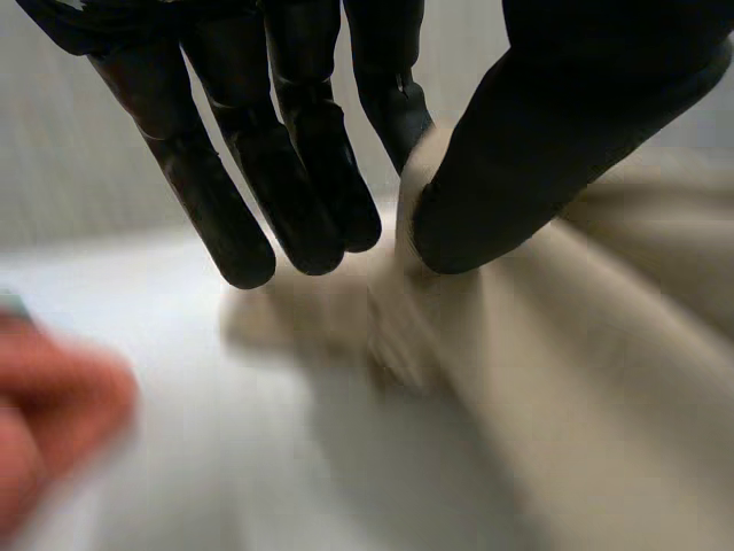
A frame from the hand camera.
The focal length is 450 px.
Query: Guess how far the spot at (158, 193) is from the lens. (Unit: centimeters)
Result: 61.6
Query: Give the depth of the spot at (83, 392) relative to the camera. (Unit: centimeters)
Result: 25.0
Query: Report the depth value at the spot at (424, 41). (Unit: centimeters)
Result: 68.3
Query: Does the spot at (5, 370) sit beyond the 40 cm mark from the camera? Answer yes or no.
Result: no
